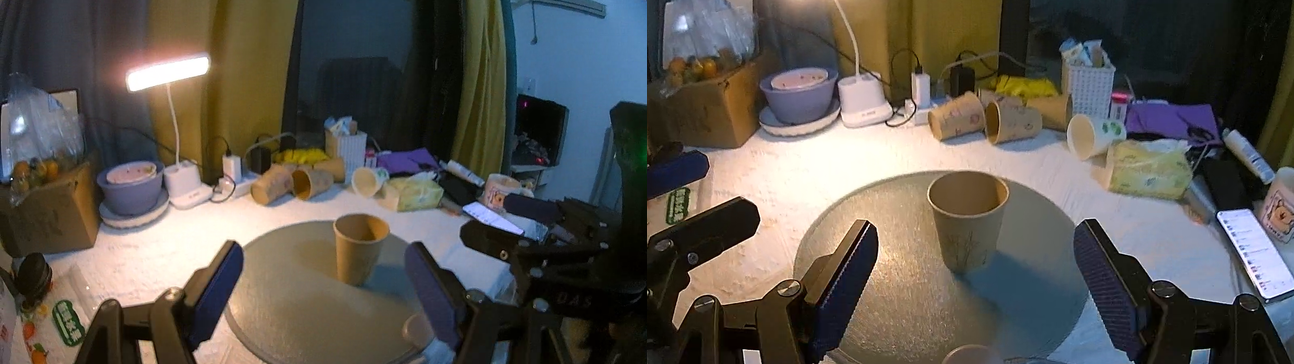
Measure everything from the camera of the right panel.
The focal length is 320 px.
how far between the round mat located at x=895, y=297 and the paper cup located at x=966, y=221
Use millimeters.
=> That's roughly 104 mm.
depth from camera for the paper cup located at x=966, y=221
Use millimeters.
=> Depth: 256 mm.
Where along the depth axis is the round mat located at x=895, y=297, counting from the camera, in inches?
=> Maybe 10.4 in.
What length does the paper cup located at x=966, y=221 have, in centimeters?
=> Best guess, 9.2 cm.
